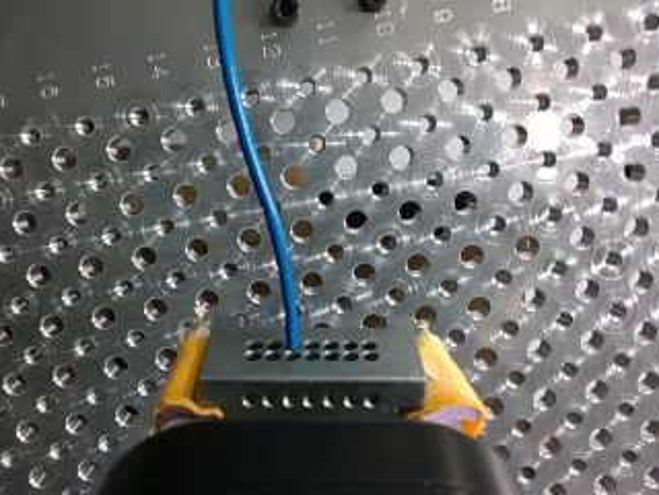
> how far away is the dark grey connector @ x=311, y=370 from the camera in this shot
4.4 inches
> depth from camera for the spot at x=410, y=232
9.0 inches
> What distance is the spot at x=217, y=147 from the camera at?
8.8 inches
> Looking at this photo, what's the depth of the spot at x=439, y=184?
9.0 inches
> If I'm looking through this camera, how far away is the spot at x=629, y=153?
8.9 inches
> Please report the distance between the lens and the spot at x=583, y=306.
9.3 inches
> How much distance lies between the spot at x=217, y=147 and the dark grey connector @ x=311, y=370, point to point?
5.2 inches
